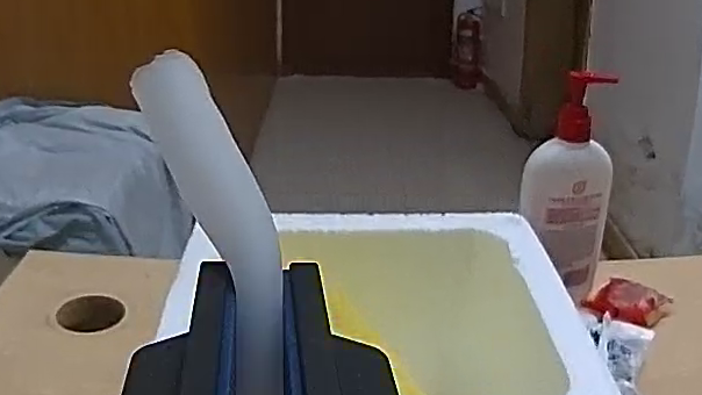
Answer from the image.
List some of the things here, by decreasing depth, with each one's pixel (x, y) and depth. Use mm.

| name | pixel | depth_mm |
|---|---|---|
| white pump bottle | [566, 182] | 523 |
| red snack packet | [620, 299] | 516 |

